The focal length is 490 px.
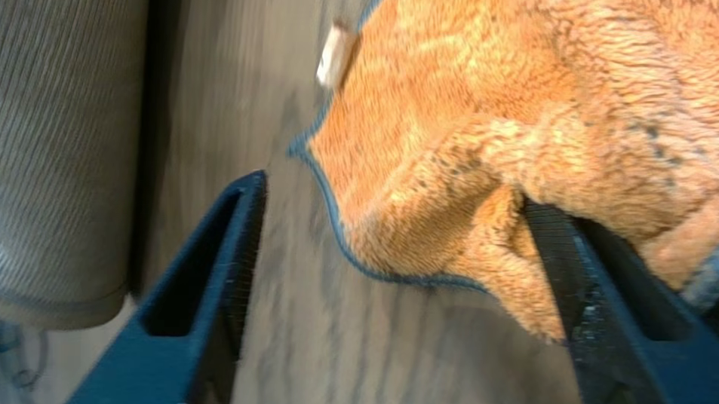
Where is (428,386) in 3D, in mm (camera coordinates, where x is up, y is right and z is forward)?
(-74, 28, 193)

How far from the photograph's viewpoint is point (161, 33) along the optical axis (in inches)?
12.99

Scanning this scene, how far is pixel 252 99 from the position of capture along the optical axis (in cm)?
25.8

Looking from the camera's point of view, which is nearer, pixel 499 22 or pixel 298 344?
pixel 499 22

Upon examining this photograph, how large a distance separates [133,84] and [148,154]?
70 mm

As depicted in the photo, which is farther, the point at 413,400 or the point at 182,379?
the point at 413,400

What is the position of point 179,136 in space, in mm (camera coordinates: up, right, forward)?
(44, -122, 331)

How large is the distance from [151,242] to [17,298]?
0.100m

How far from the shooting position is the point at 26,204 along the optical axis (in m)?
0.320

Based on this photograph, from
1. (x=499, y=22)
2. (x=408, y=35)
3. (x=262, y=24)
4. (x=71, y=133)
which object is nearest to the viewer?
(x=499, y=22)

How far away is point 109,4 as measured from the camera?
0.912ft

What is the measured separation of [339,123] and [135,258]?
30.7 cm

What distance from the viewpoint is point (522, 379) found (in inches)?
6.28

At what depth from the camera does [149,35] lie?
0.350m

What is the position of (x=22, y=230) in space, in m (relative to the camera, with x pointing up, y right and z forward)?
(-0.020, -0.229, 0.329)

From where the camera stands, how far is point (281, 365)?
10.93 inches

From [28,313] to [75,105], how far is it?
0.597 feet

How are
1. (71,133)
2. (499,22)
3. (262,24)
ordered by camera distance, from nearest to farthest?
(499,22), (262,24), (71,133)

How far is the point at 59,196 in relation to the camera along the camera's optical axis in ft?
1.077

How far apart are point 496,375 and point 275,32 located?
179mm

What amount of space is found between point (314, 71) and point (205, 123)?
11.4 centimetres

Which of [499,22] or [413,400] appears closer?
[499,22]

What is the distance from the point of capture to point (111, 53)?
29.5 cm
